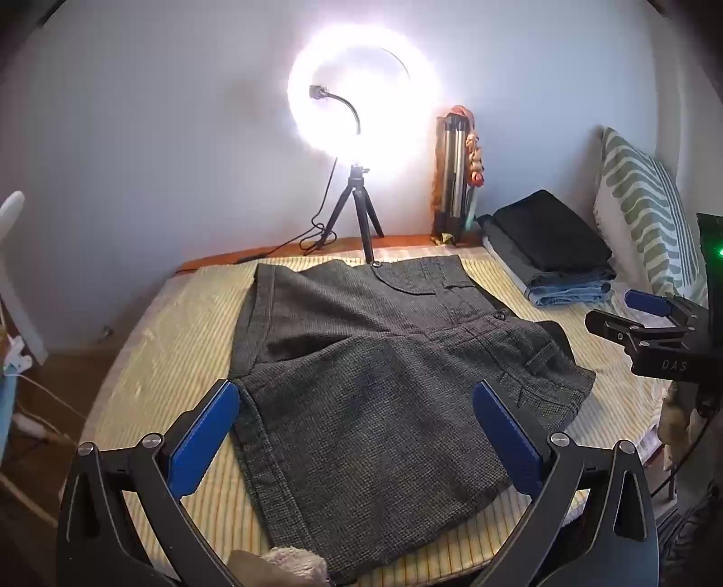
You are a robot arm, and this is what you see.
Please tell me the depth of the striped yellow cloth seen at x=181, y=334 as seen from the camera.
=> Close to 14.7 in.
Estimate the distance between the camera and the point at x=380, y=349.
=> About 11.8 in.
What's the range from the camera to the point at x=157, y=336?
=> Roughly 14.5 in from the viewpoint.
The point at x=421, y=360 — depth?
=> 11.6 in or so.
